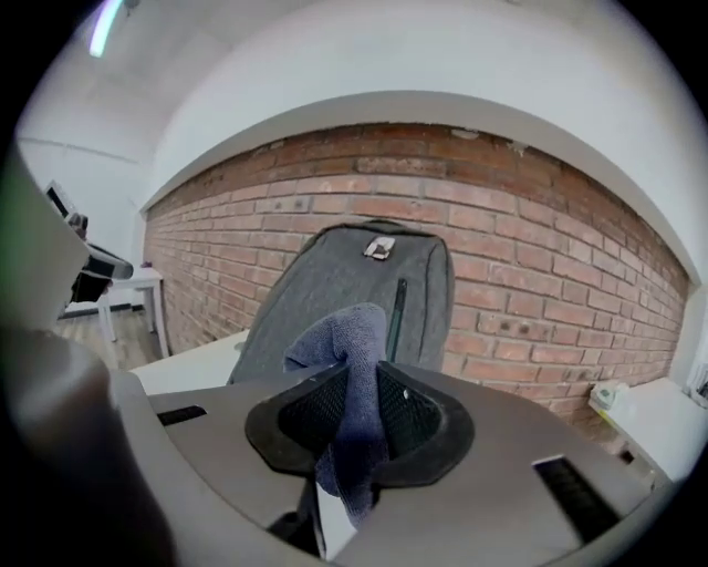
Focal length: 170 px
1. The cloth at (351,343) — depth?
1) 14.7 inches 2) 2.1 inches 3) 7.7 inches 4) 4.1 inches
4
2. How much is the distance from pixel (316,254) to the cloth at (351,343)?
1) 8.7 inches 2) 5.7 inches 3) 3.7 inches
1
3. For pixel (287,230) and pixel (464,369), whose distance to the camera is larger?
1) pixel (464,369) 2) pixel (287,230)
2
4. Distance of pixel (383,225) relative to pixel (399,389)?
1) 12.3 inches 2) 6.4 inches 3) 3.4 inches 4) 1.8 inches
1
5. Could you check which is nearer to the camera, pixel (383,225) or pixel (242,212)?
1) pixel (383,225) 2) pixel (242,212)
1
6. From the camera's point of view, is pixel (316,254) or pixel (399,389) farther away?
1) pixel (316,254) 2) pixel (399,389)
1
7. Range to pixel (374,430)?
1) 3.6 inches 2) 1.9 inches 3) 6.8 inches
1
